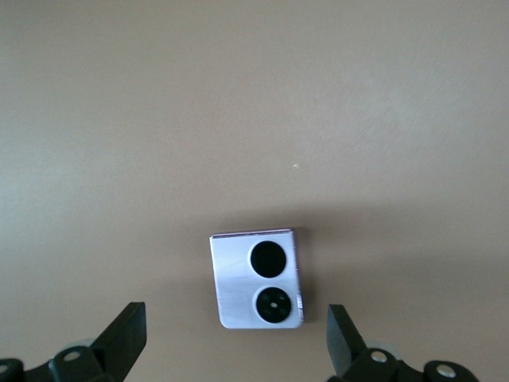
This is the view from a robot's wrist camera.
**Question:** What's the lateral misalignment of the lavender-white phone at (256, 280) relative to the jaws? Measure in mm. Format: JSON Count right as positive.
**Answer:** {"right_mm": 10}

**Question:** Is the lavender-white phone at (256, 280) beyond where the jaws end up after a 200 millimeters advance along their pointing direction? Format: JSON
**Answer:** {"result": false}

